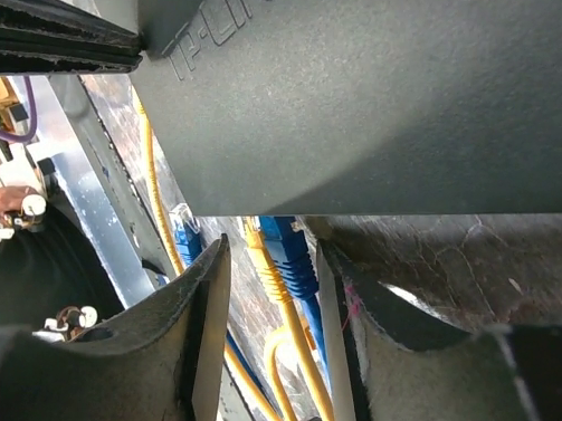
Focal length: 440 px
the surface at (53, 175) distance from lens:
799 mm
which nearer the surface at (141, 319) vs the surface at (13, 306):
the surface at (141, 319)
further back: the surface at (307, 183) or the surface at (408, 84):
the surface at (307, 183)
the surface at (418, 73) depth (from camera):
60 mm
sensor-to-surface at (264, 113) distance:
98 mm
